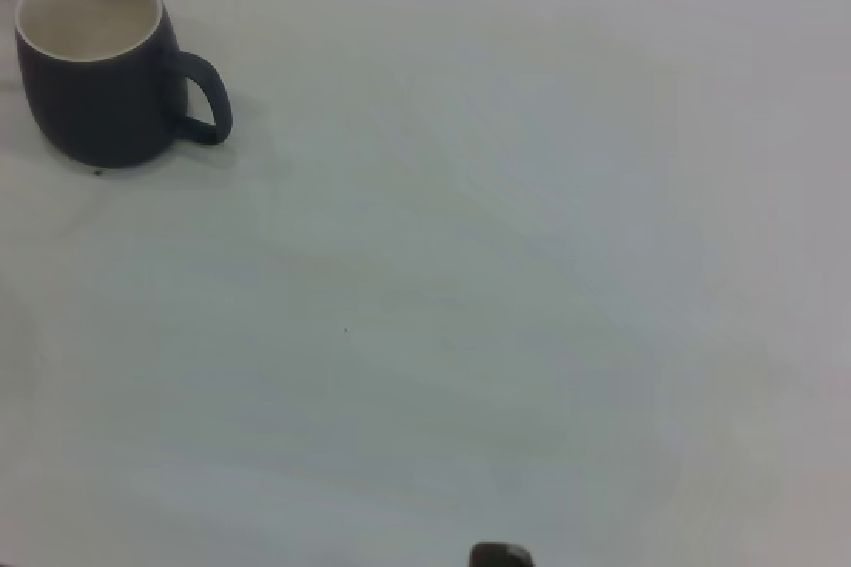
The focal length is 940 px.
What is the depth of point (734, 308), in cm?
54.4
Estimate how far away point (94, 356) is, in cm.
51.3
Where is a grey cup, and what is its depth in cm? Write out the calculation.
Pixel: (105, 76)
Edges: (25, 88), (177, 47)
Apparent size = √((177 - 25)² + (88 - 47)²) = 157 px
Actual size ≈ 8.9 cm
Distance = focal length × actual size / apparent size = 940 × 8.9 / 157 = 53.3 cm
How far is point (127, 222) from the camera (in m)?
0.557
